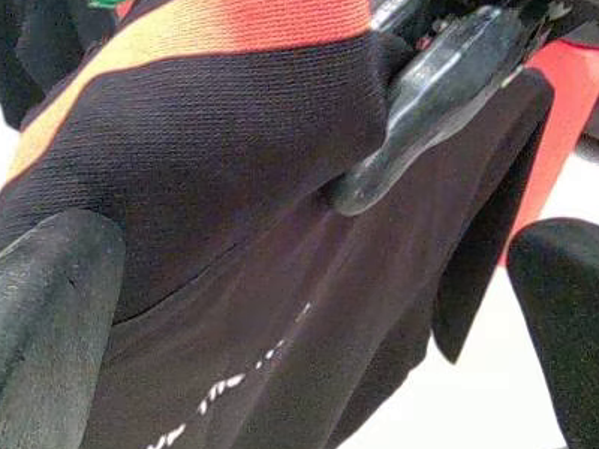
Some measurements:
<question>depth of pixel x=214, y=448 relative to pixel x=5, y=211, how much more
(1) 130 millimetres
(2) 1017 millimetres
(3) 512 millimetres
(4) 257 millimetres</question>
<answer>(1)</answer>
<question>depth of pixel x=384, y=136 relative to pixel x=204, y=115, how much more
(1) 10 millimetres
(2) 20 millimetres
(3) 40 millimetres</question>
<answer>(3)</answer>
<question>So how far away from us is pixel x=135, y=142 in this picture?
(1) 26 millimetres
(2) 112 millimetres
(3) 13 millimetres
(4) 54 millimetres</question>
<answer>(2)</answer>
